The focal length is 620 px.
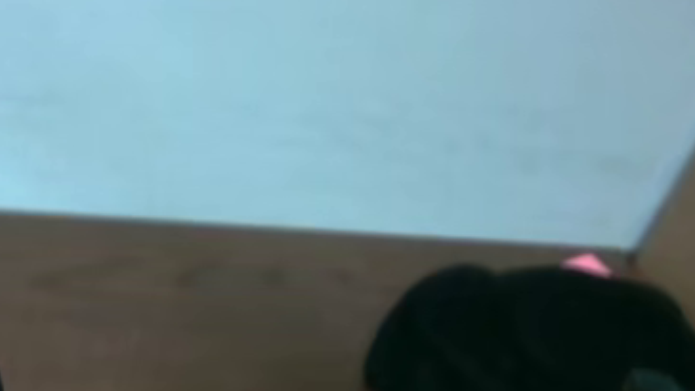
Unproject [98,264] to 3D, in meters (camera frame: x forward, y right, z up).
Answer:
(0.624, -0.257, -0.071)

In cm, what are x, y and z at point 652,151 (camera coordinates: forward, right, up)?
(73.0, 34.8, 5.1)

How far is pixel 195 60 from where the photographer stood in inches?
23.21

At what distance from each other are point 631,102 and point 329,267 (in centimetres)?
37.3

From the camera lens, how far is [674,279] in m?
0.745

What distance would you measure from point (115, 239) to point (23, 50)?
21.5 centimetres

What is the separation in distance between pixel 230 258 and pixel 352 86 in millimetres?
226

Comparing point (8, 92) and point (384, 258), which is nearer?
point (8, 92)

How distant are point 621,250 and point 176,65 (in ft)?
1.967

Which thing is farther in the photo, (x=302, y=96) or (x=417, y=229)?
(x=417, y=229)

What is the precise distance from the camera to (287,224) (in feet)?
2.380

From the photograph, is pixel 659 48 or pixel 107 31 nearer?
pixel 107 31

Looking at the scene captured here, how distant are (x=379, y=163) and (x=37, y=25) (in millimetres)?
369

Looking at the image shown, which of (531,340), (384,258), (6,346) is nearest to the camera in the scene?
(6,346)

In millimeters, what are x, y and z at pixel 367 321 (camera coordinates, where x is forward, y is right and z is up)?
(630, 19, -127)

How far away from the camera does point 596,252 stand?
0.808 meters

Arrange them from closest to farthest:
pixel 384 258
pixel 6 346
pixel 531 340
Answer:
pixel 6 346 < pixel 531 340 < pixel 384 258

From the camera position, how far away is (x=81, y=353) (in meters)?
0.532

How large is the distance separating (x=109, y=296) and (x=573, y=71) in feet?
1.710

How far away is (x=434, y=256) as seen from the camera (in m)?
0.735

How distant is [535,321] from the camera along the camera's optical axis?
2.054 ft

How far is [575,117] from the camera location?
0.688 meters

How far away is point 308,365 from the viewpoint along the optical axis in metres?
0.570
